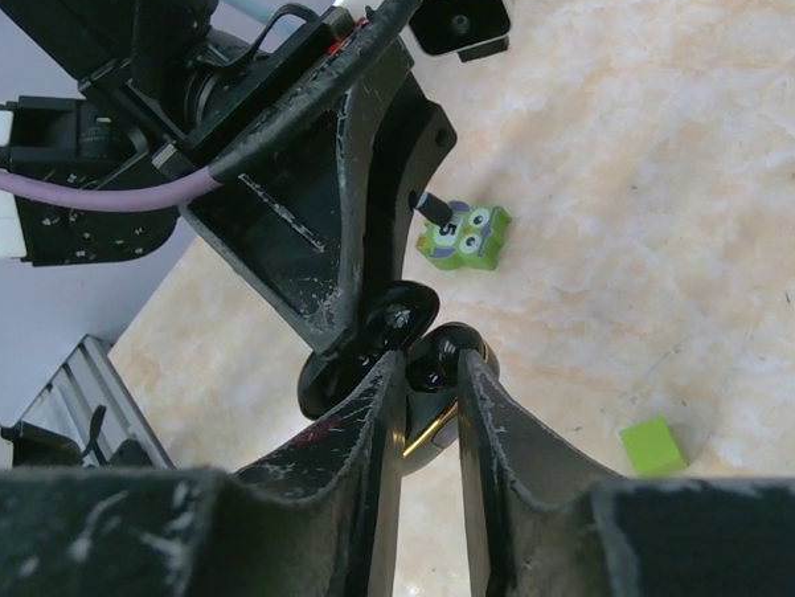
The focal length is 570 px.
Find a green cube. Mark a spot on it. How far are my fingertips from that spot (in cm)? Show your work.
Where the fingertips would meet: pixel (432, 362), depth ≈ 14.9 cm
Green cube: pixel (651, 448), depth ≈ 30.3 cm
Ahead = object depth - fingertip depth = 30.3 - 14.9 = 15.4 cm
Right of the fingertips ≈ 11.2 cm
Down from the fingertips ≈ 6.7 cm
Straight-line distance = sqrt(ahead^2 + right^2 + down^2) = sqrt(15.4^2 + 11.2^2 + 6.7^2) = 20.2 cm
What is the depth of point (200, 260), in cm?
65.4
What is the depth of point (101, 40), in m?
0.222
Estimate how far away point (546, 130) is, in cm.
47.9
